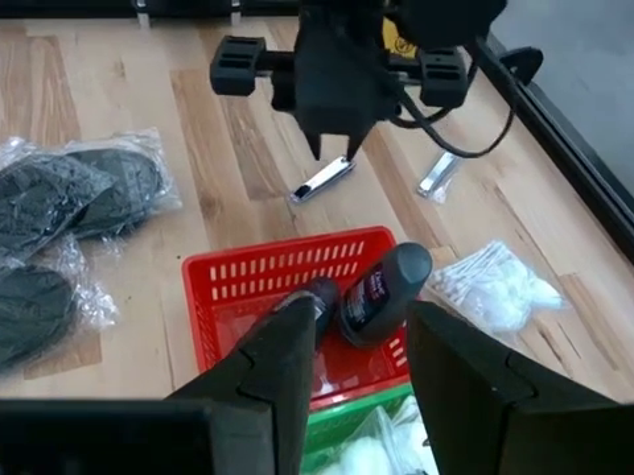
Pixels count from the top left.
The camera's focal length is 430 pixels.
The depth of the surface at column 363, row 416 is 0.256 meters.
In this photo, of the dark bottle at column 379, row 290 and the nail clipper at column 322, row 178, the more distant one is the nail clipper.
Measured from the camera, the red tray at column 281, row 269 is 0.319 meters away.
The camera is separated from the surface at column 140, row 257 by 0.338 meters.
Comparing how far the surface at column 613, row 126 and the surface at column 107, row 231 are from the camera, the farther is the surface at column 613, row 126.
